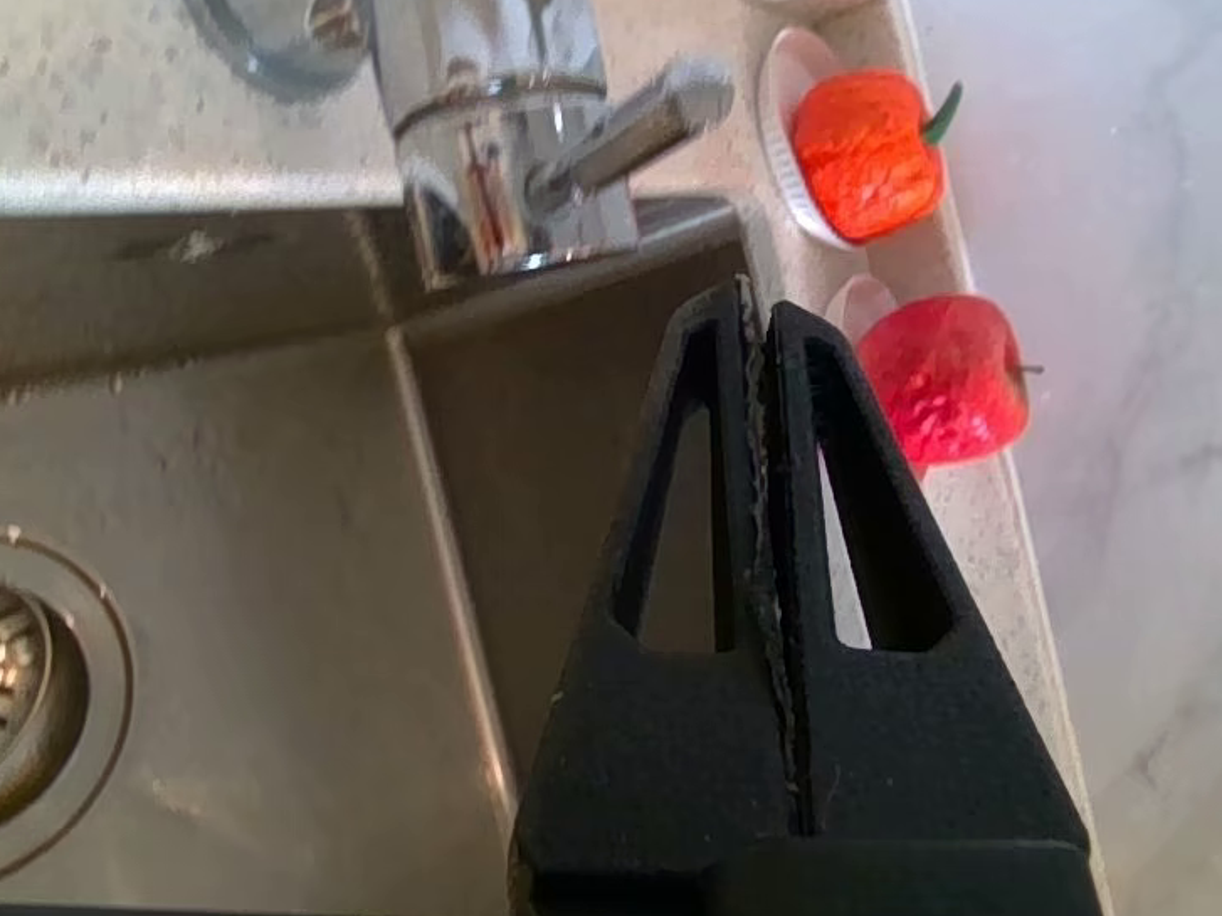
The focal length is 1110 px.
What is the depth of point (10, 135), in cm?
20.1
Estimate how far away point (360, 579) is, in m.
0.536
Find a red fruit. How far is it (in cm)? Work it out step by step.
Position in the image: (940, 347)
Endpoints: (915, 301), (987, 454)
Size in the image = sqrt((987 - 915)^2 + (454 - 301)^2) = 169 px
Actual size ≈ 7.5 cm
Distance = focal length * actual size / size in the image = 1110 * 7.5 / 169 = 49.3 cm
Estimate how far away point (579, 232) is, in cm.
22.4
